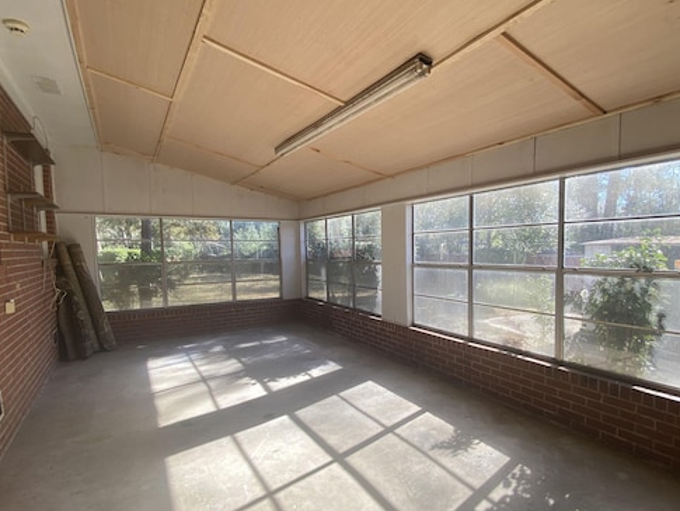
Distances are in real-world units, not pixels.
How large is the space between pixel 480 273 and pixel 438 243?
29.7 inches

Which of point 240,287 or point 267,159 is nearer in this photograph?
point 267,159

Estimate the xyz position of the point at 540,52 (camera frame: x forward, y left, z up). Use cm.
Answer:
(235, -122, 122)

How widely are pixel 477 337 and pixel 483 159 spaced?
191 cm

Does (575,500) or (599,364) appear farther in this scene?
(599,364)

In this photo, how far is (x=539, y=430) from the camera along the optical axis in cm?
317

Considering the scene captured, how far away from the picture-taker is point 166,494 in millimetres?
2501

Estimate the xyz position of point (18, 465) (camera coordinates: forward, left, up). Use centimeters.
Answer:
(289, 235, -155)

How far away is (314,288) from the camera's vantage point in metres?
7.87

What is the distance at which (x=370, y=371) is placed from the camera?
481 cm

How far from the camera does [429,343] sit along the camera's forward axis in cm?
471

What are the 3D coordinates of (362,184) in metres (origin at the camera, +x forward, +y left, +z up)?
(5.91, -0.36, 1.06)

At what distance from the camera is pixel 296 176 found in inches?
238

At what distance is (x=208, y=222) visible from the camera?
23.8 ft

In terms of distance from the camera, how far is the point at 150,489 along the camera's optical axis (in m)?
2.57

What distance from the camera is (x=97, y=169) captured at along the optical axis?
6395mm

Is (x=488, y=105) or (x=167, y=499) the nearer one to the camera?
(x=167, y=499)

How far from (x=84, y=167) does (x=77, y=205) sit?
601 mm

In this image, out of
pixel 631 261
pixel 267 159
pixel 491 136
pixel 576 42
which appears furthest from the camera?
pixel 267 159

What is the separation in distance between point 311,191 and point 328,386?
12.0 feet

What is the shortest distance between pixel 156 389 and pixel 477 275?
3808mm

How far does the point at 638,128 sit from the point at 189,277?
6656mm

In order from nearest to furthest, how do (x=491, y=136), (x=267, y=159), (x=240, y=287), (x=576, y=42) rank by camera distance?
(x=576, y=42), (x=491, y=136), (x=267, y=159), (x=240, y=287)
